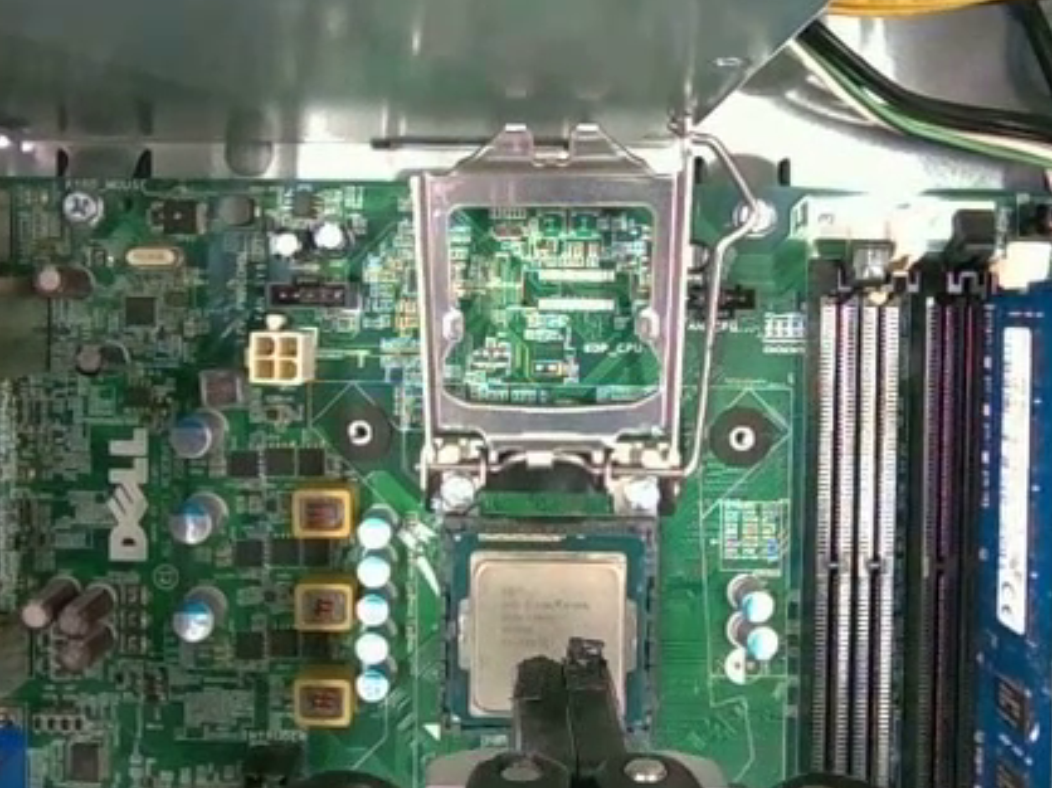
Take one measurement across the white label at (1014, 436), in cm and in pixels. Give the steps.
Actual size ≈ 5.3 cm
Endpoints: (1011, 627), (1017, 328)
Size in the image = √((1017 - 1011)² + (627 - 328)²) = 299 px
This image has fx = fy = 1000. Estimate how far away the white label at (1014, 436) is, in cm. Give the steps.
Depth = focal length × actual size / size in the image = 1000 × 5.3 / 299 = 17.7 cm
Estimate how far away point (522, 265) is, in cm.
19.7
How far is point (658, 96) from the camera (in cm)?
15.2
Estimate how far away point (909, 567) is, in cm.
19.3
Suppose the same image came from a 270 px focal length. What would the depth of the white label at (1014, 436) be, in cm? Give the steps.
Depth = focal length × actual size / size in the image = 270 × 5.3 / 299 = 4.8 cm
